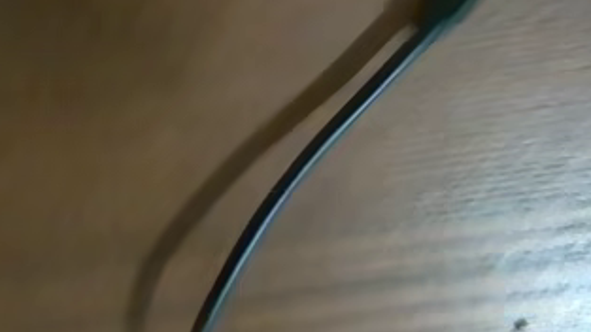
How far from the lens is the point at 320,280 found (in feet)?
0.587

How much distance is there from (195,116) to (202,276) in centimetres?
4.8

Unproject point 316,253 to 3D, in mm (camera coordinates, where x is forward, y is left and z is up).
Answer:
(176, -6, -25)

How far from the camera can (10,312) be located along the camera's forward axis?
173 millimetres

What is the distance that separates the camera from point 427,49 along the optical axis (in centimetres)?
15.8

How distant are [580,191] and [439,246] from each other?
4.2cm

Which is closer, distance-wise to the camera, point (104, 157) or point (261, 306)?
point (104, 157)

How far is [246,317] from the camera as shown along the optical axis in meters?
0.181

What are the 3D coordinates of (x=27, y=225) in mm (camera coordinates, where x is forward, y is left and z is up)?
(165, 74, -16)

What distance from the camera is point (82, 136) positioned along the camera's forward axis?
0.516 feet

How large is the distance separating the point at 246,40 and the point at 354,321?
0.089 metres

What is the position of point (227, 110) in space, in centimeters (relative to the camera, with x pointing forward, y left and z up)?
(15.9, 1.8, 1.4)

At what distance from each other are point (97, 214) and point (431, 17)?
0.102m

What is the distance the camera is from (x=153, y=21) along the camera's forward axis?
14.9 centimetres

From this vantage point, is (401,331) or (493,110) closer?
(493,110)

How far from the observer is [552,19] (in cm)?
15.9

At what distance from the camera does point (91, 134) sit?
0.516 ft

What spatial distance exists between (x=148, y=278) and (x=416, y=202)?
79 millimetres

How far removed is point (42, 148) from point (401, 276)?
10.7 centimetres

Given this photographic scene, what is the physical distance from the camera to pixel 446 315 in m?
0.187
